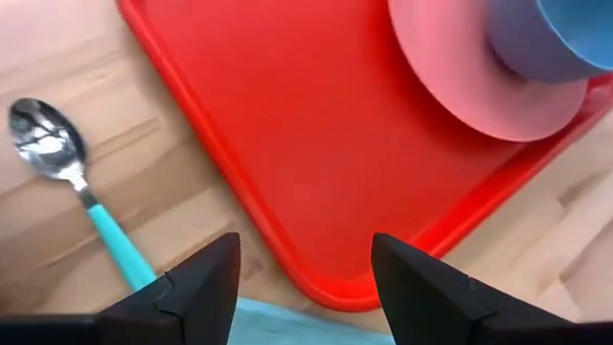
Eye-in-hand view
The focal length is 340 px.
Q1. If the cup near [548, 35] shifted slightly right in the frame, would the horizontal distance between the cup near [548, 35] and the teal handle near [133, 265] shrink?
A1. No

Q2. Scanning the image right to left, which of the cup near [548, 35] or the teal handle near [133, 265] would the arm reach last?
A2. The teal handle

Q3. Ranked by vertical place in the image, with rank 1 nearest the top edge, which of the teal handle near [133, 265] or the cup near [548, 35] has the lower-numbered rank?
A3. The cup

